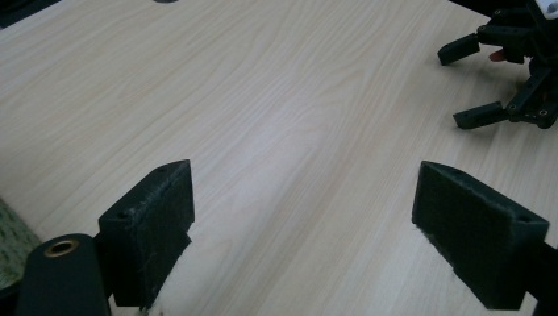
<question>As seen in the photo, which lies farther from the camera: point (513, 177) or point (446, 94)?</question>
<answer>Point (446, 94).</answer>
<question>As seen in the photo, which lies farther from the camera: point (400, 245) or point (300, 125)?</question>
<answer>Point (300, 125).</answer>
<question>how far away is point (30, 121) from the camera in this shot
Roughly is fine.</question>
<answer>268 millimetres.</answer>
<question>Estimate, in the real 3D scene, the distance from point (300, 125) to point (15, 120). Roughly is fine.</question>
<answer>272 millimetres.</answer>
<question>the depth at point (536, 25)? Roughly is fine.</question>
<answer>274 millimetres.</answer>
<question>Estimate the distance between the camera and point (15, 120). Roughly is fine.</question>
<answer>268 millimetres.</answer>
